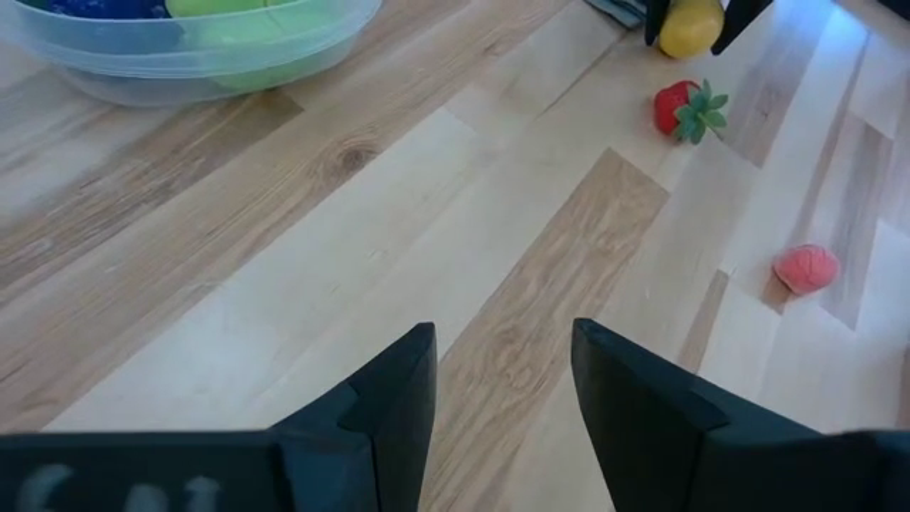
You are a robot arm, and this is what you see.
Would the pink toy ball sit on the left once the photo is rotated through 180 degrees?
Yes

Suppose someone nudged the pink toy ball farther from the gripper. In the camera's view, would it shift right or left?
Right

To move the yellow lemon closer to the middle of the picture, which way would it have to go, left or right?
Left

Cropping away the upper part of the picture bit by bit, which of the pink toy ball or the yellow lemon is the last to remain?
The pink toy ball

